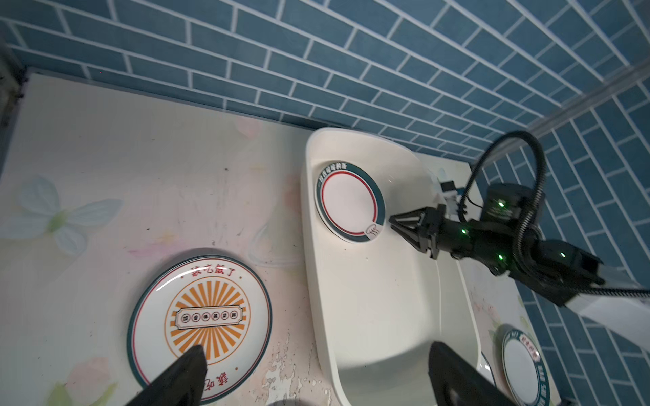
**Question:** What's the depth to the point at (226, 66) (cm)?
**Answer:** around 41 cm

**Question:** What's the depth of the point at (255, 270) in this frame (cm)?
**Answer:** around 39 cm

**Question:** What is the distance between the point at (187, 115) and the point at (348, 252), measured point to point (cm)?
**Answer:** around 40 cm

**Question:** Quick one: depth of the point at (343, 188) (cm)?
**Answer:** around 50 cm

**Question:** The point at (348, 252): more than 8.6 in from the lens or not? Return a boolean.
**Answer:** true

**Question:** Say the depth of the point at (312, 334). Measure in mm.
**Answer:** around 392 mm

